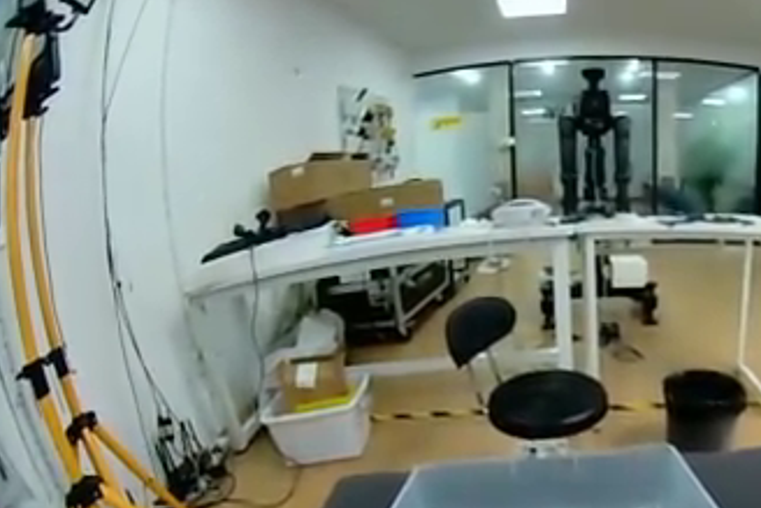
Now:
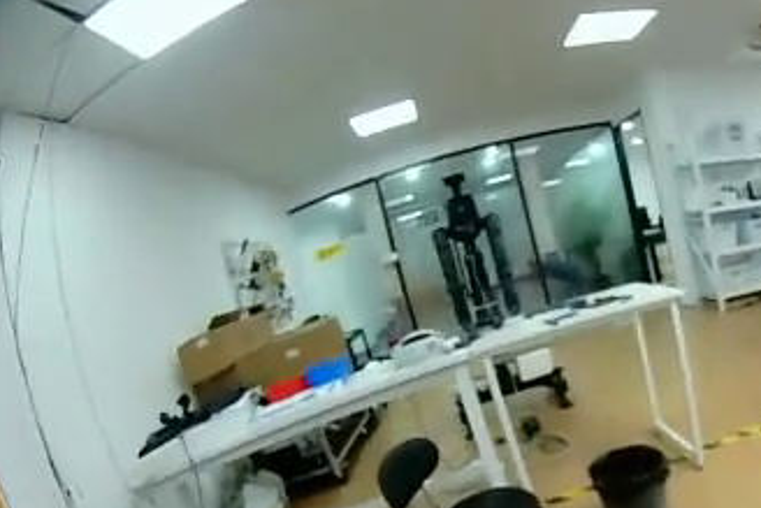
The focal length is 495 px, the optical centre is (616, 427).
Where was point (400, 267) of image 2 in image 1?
[514, 154]
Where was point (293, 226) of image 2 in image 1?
[415, 90]
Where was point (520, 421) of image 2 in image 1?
[602, 323]
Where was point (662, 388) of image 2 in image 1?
[752, 331]
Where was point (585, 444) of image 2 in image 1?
[663, 360]
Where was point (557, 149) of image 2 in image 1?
[699, 82]
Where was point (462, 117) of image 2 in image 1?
[612, 22]
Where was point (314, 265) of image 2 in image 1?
[428, 132]
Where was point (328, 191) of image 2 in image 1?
[458, 63]
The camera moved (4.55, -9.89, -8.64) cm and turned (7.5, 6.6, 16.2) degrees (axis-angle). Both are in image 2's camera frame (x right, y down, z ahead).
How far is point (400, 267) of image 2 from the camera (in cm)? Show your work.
Same point in image 1: (514, 154)
Lens distortion: too large to triangulate
Estimated depth: about 507.7 cm
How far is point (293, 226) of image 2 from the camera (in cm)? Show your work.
Same point in image 1: (415, 90)
Lens distortion: too large to triangulate
Estimated depth: about 448.6 cm
